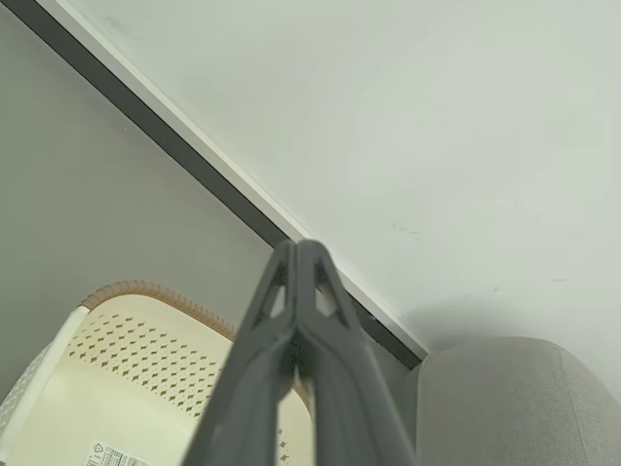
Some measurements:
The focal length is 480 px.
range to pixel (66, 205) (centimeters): 53
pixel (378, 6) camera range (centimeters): 53
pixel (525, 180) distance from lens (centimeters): 65
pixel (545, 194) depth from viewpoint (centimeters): 66
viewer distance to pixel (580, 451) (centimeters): 57
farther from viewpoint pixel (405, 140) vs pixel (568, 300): pixel (568, 300)
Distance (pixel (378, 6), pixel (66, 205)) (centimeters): 42
